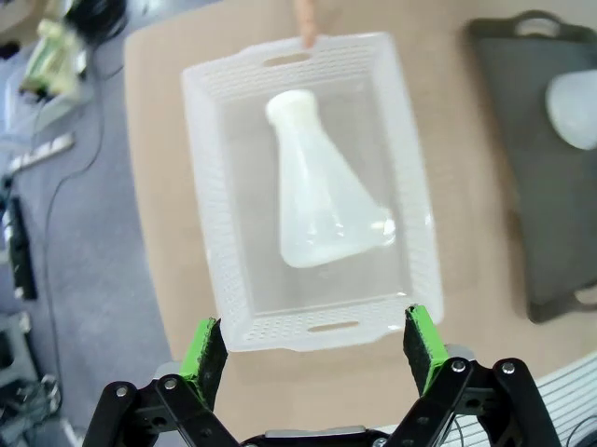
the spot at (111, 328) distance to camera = 132.4 centimetres
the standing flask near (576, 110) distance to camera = 29.4 centimetres
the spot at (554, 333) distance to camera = 35.6 centimetres
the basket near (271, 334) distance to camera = 32.5 centimetres
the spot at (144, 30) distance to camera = 38.1 centimetres
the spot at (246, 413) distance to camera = 39.5 centimetres
